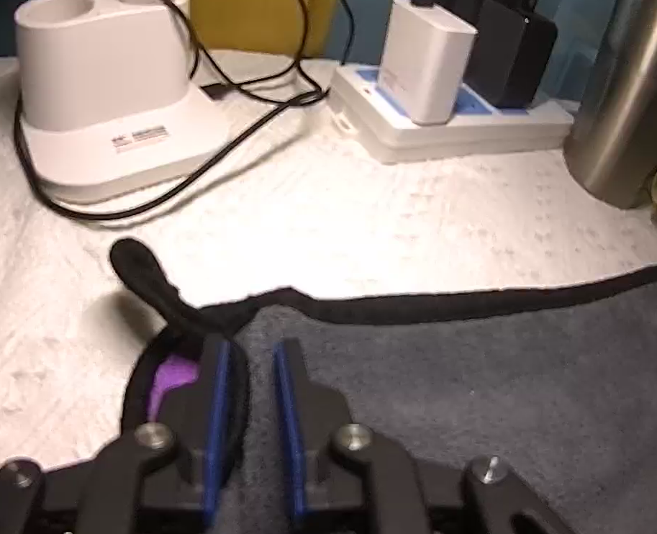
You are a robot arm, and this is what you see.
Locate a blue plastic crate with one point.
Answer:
I can't answer that: there isn't a blue plastic crate in the photo.
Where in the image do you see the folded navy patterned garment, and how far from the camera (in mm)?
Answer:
I can't see the folded navy patterned garment here.
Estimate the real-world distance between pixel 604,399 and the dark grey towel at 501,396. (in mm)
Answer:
~54mm
